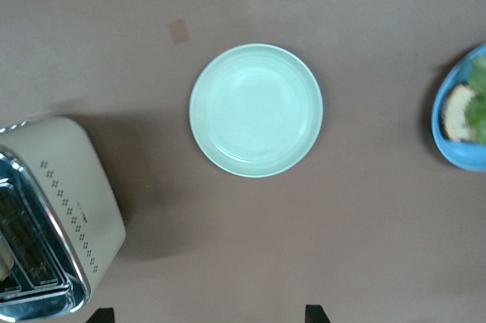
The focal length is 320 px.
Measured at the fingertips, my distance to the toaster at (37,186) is 30.3 centimetres.
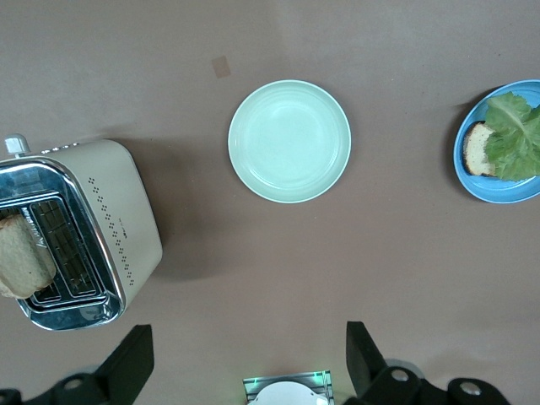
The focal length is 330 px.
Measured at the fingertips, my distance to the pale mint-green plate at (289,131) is 42.0 centimetres.
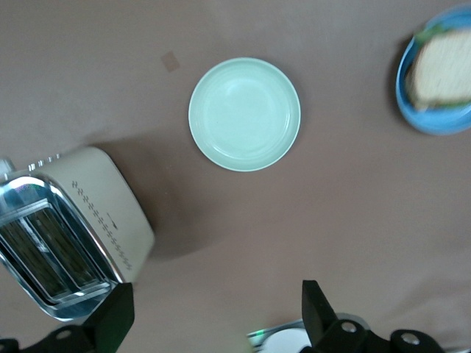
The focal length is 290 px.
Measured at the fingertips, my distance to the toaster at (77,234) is 33.1 centimetres.
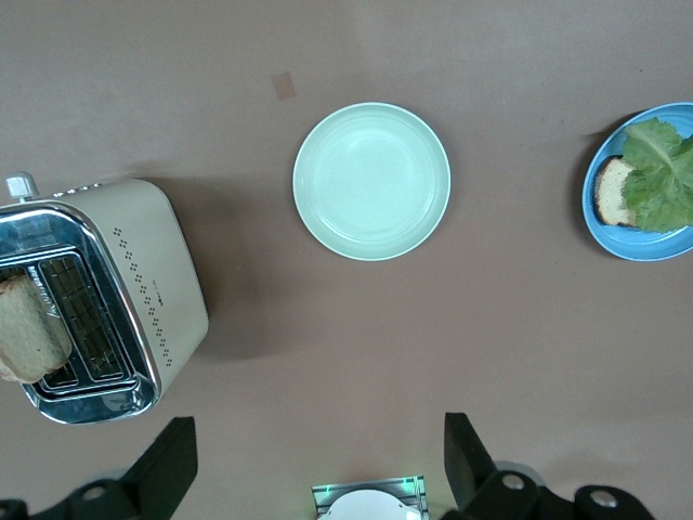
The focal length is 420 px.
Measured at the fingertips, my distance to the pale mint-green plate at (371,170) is 42.0 centimetres.
